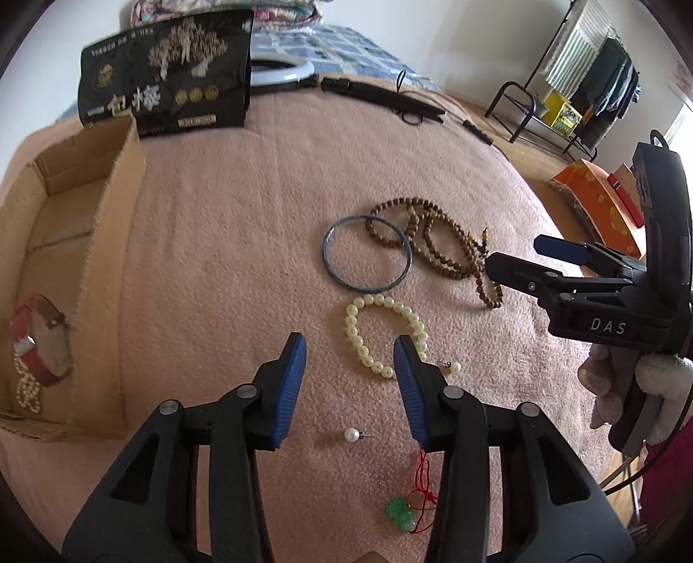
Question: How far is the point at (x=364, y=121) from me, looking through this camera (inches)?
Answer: 13

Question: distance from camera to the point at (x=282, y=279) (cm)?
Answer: 18

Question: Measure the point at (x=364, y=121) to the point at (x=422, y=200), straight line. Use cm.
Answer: 17

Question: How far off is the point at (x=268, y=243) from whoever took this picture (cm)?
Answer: 19

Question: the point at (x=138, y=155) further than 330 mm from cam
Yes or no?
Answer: No

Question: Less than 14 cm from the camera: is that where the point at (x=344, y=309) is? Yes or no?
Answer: No

